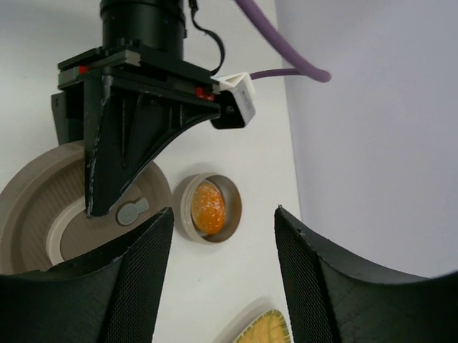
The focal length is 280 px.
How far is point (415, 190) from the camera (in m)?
0.51
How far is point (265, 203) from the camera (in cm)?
59.9
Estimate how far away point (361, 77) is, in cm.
55.3
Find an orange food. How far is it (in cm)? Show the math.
Pixel: (207, 206)
Opposite edges: (208, 181), (208, 234)
Apparent size = 234 - 181 = 53 px
Physical size ≈ 8.4 cm
Depth = focal length * physical size / apparent size = 280 * 8.4 / 53 = 44.4 cm
